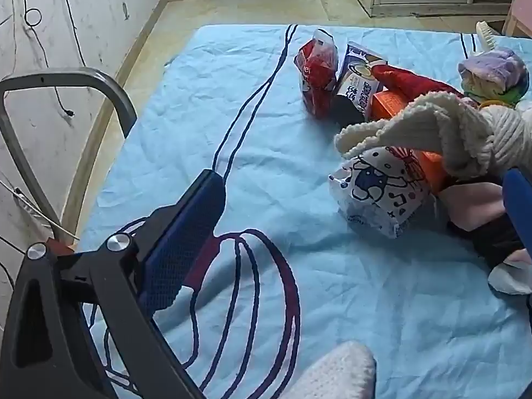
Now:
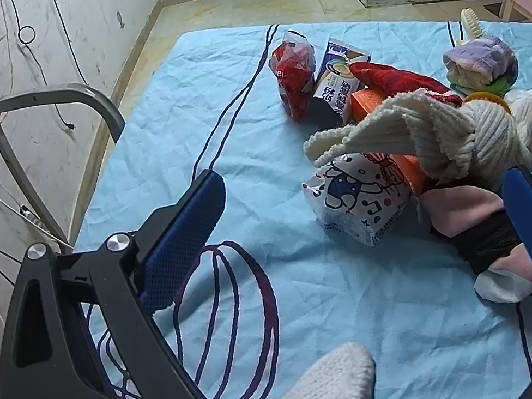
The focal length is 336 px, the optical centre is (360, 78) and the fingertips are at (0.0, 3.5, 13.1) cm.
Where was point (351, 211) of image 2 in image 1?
[378, 203]
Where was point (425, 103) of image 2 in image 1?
[455, 103]
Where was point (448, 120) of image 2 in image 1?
[473, 120]
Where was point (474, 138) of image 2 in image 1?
[493, 139]
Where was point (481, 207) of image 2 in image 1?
[498, 203]
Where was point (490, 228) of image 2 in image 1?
[506, 223]
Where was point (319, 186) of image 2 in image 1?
[345, 178]
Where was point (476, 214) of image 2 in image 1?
[494, 209]
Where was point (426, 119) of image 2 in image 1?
[454, 118]
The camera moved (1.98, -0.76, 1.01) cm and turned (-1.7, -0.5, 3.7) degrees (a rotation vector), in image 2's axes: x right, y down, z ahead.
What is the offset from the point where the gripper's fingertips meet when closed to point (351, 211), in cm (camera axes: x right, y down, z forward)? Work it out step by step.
Match in image 1: (378, 203)
Lens distortion: small
Corrected for the turn = (378, 203) rotated by (1.7, 0.5, -3.7) degrees = (388, 190)
Parallax in x = 388 - 351 = 37 px
Pixels from centre = 388 - 360 = 28 px
Depth = (focal length × move right - pixels from centre × move ahead) / parallax = (336 × 1.98 - 28 × 1.01) / 37 = (665.28 - 28.28) / 37 = 637 / 37 = 17.2 cm
Right of the camera ≈ -0.5 cm
Down from the camera ≈ 7.2 cm
Offset = (right, down, depth) - fingertips = (-0.5, 7.2, 17.2) - (0.0, 3.5, 13.1) = (-0.5, 3.7, 4.1) cm
Between the fingers? no
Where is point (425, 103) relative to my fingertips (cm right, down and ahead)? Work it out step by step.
Match in image 1: (455, 103)
Lens distortion: small
Corrected for the turn = (455, 103) rotated by (1.7, 0.5, -3.7) degrees = (459, 87)
Parallax in x = 459 - 425 = 34 px
Pixels from centre = 459 - 360 = 99 px
Depth = (focal length × move right - pixels from centre × move ahead) / parallax = (336 × 1.98 - 99 × 1.01) / 34 = (665.28 - 99.99) / 34 = 565.29 / 34 = 16.6 cm
Right of the camera = (x - centre x) × depth / focal length = (425 - 360) × 16.6 / 336 = 3.2 cm
Down from the camera = (y - centre y) × depth / focal length = (103 - 78) × 16.6 / 336 = 1.2 cm
Offset = (right, down, depth) - fingertips = (3.2, 1.2, 16.6) - (0.0, 3.5, 13.1) = (3.2, -2.3, 3.5) cm
Between the fingers? no
